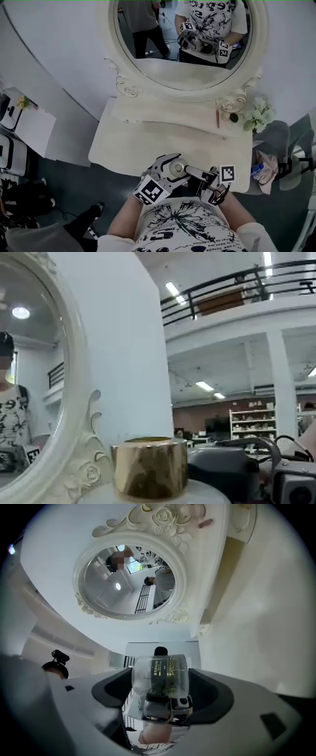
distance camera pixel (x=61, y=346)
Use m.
0.45 m
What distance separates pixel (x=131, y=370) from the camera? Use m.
0.70 m
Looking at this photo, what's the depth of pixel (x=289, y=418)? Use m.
2.01 m
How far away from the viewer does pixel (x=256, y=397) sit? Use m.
4.54 m
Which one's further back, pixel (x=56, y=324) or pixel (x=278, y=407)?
pixel (x=278, y=407)
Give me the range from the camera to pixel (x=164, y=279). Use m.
3.93 m
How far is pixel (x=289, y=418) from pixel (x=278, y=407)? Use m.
0.22 m
